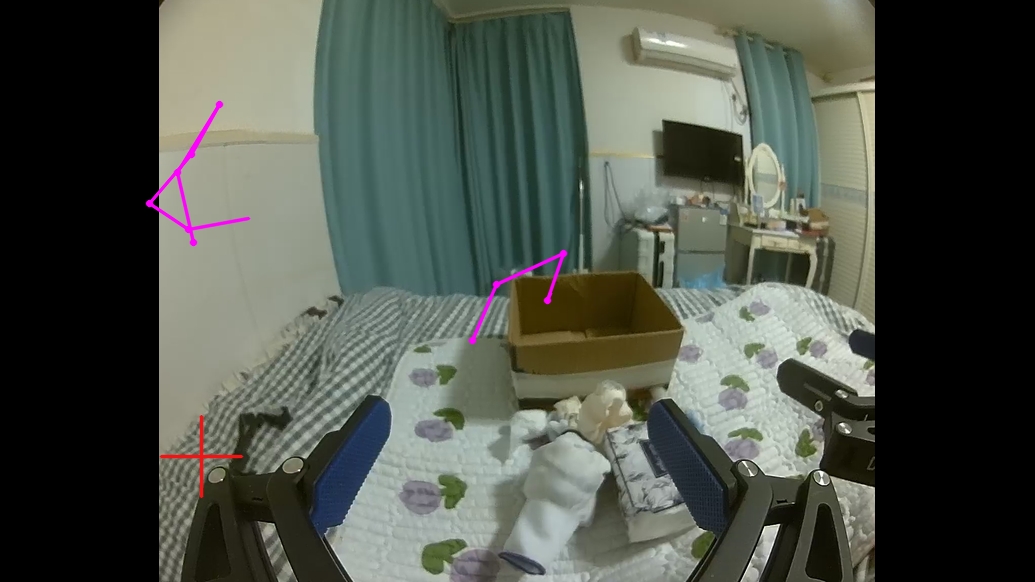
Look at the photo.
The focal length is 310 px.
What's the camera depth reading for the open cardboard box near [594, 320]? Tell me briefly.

Close to 50.8 cm.

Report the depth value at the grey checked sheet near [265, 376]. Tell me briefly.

It's roughly 40.9 cm from the lens.

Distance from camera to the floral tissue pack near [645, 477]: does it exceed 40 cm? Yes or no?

no

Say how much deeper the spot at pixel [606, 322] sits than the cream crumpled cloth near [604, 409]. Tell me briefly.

Looks like 22.9 cm.

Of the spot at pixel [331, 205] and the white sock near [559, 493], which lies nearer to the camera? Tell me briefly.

It's the white sock near [559, 493].

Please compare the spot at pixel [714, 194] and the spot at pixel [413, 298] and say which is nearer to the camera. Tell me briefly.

The spot at pixel [413, 298] is closest.

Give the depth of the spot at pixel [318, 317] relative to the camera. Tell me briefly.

It's roughly 61.3 cm from the lens.

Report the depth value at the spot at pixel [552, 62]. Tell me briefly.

182.6 cm from the camera.

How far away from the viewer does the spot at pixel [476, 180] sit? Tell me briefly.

211.7 cm from the camera.

